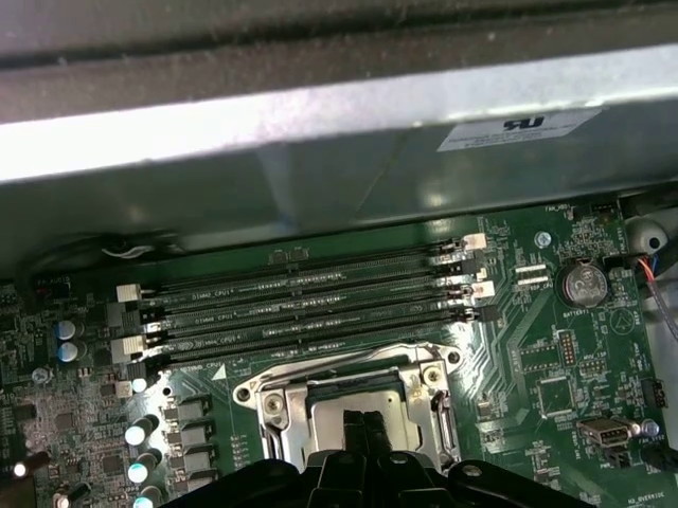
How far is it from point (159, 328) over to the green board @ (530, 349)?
16.5cm.
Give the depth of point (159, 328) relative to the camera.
17.5cm.
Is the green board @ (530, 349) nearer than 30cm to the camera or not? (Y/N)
Y.
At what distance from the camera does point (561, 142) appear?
10.1cm.
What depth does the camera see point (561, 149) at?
10.8cm.
